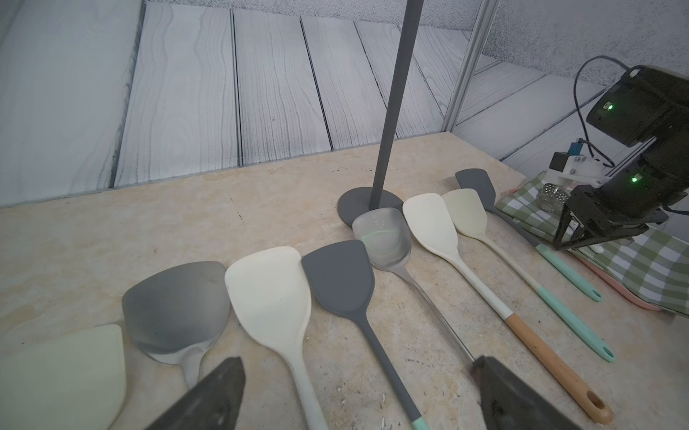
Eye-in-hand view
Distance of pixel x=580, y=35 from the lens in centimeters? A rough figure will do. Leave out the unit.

52

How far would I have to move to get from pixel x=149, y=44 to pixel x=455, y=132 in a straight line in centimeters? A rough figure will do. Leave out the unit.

80

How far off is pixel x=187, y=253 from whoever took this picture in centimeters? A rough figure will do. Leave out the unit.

34

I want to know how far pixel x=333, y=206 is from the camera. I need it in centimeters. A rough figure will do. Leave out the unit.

45

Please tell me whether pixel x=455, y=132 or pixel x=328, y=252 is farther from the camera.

pixel x=455, y=132

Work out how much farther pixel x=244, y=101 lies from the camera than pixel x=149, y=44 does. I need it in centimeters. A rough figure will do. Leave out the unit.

11

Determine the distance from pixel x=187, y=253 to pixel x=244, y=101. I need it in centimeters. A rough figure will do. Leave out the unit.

31

